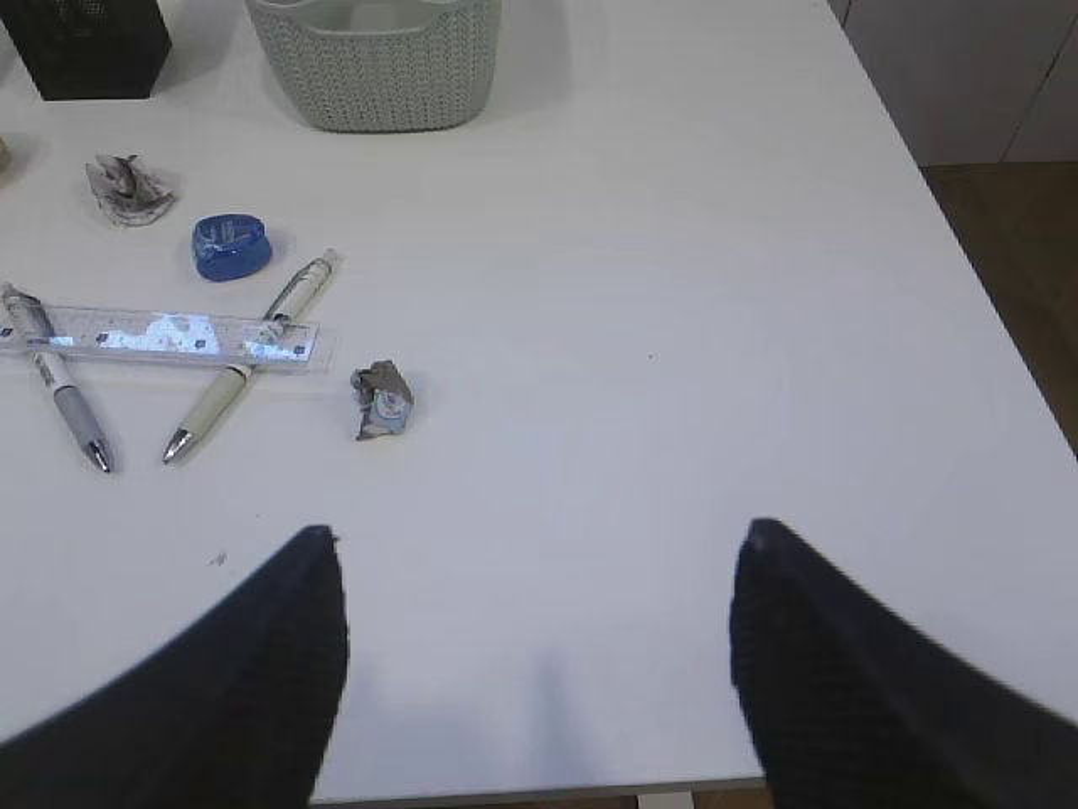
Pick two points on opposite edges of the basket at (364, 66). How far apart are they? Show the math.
Real size ≈ 13.5 cm
Edges: (272, 65), (494, 65)
Apparent size = 494 − 272 = 222 px
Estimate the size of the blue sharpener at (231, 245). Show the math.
Real size ≈ 3.8 cm
Edges: (195, 253), (266, 239)
Apparent size = √((266 − 195)² + (253 − 239)²) = 72 px
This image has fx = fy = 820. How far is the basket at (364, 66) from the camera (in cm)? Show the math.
Distance from the camera = focal length × real size / apparent size = 820 × 13.5 / 222 = 49.9 cm
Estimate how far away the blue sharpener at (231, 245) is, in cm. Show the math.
Distance from the camera = focal length × real size / apparent size = 820 × 3.8 / 72 = 43.3 cm
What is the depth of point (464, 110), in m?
0.535
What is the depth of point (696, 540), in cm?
36.2
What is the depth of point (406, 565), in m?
0.354
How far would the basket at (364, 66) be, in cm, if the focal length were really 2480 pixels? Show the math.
Distance from the camera = focal length × real size / apparent size = 2480 × 13.5 / 222 = 150.8 cm
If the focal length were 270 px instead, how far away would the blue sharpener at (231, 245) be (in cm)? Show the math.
Distance from the camera = focal length × real size / apparent size = 270 × 3.8 / 72 = 14.2 cm
